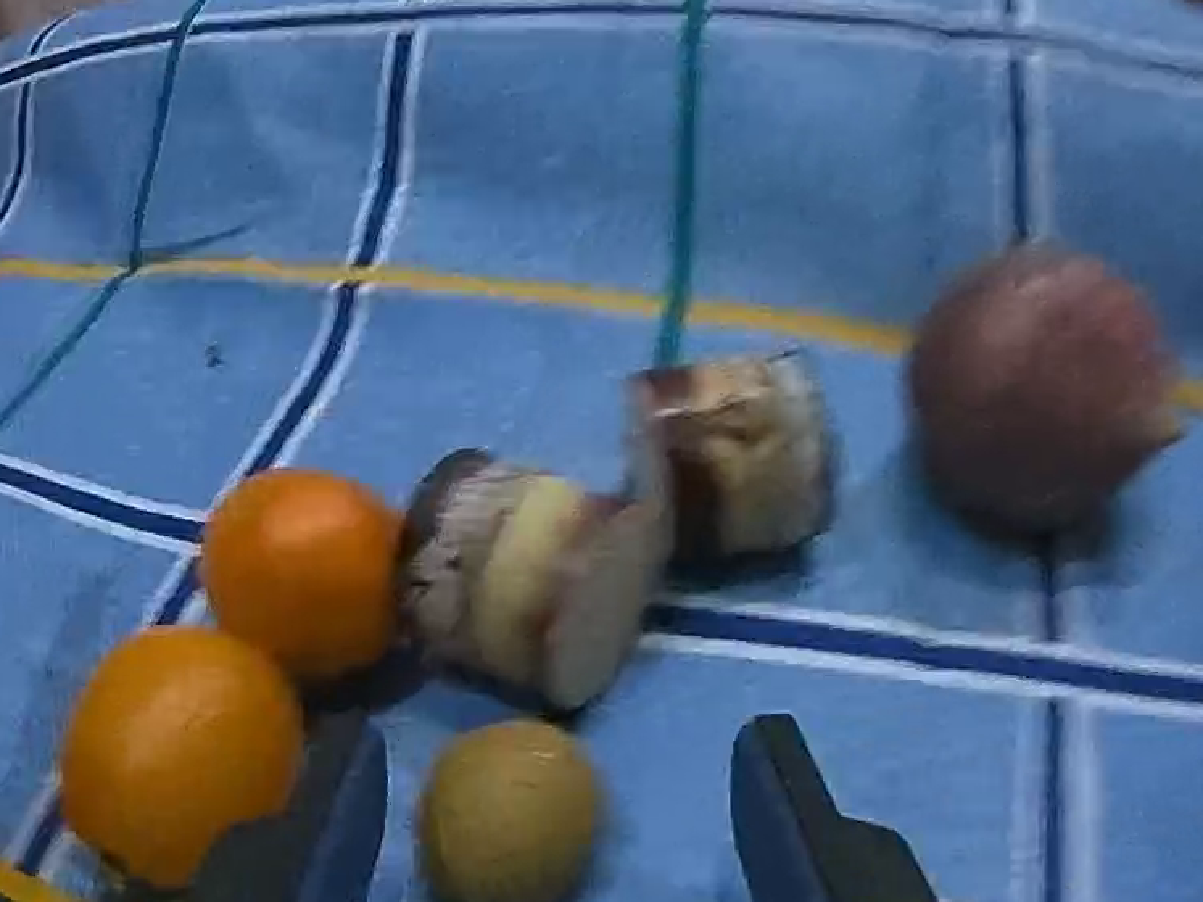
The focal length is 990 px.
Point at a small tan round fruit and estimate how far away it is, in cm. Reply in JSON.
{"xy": [508, 815], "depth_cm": 12.2}
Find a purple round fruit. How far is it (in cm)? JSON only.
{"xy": [1042, 390], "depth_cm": 14.4}
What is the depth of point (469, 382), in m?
0.211
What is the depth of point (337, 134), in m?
0.248
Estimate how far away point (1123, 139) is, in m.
0.188
